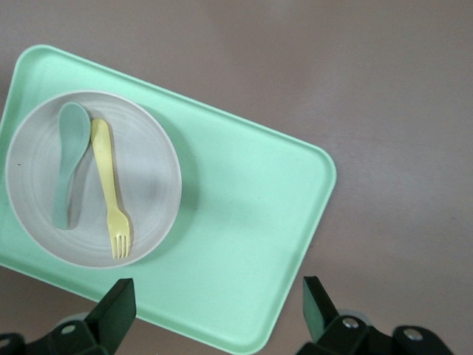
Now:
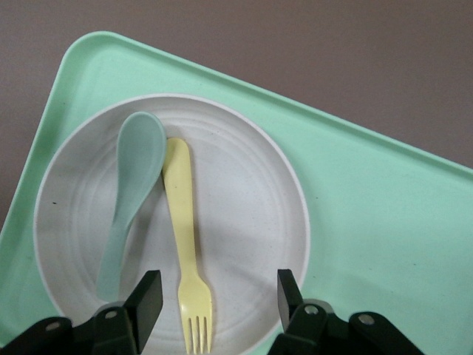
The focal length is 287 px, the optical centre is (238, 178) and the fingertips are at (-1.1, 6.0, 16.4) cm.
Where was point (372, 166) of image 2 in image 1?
[230, 134]
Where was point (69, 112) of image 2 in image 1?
[25, 101]
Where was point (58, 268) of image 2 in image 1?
[25, 206]
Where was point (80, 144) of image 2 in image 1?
[34, 124]
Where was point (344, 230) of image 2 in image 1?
[213, 177]
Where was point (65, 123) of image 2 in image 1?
[22, 109]
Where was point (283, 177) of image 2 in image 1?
[167, 143]
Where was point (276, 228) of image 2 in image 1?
[167, 176]
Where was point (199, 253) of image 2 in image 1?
[119, 194]
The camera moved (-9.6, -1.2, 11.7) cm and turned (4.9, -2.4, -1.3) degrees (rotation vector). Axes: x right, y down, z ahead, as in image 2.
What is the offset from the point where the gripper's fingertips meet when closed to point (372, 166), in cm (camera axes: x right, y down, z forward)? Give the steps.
In image 1: (230, 134)
Lens distortion: small
Corrected for the turn = (230, 134) rotated by (-4.9, 2.4, 1.3) degrees = (243, 159)
Parallax in x = 243 - 372 = -129 px
Pixels from centre = 243 - 238 = 5 px
Depth = (focal length * move right - pixels from centre * move ahead) / parallax = (287 * (-9.6) - 5 * 11.7) / (-129) = (-2755.2 - 58.5) / (-129) = -2813.7 / (-129) = 21.8 cm
Right of the camera = (x - centre x) * depth / focal length = (372 - 238) * 21.8 / 287 = 10.2 cm
Down from the camera = (y - centre y) * depth / focal length = (166 - 178) * 21.8 / 287 = -0.9 cm
Offset = (right, down, depth) - fingertips = (10.2, -0.9, 21.8) - (-1.1, 6.0, 16.4) = (11.3, -6.9, 5.4) cm
Would the fingertips close on that exact spot? no
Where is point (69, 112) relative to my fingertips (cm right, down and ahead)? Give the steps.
In image 1: (25, 101)
Lens distortion: small, but the shift is too small to rely on once the turn is undone
Depth ~ 22.8 cm
Right of the camera ~ -13.5 cm
Down from the camera ~ -5.4 cm
Offset = (right, down, depth) - fingertips = (-13.5, -5.4, 22.8) - (-1.1, 6.0, 16.4) = (-12.4, -11.4, 6.4) cm
Would the fingertips close on that exact spot? no
